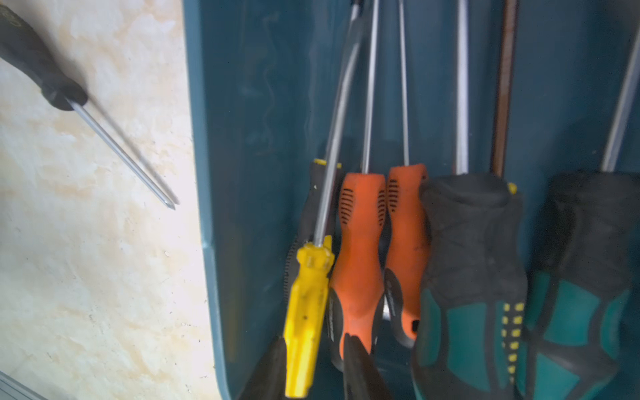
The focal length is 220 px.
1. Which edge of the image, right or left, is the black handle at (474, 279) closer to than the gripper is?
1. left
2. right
2
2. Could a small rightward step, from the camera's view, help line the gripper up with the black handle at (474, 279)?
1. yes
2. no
1
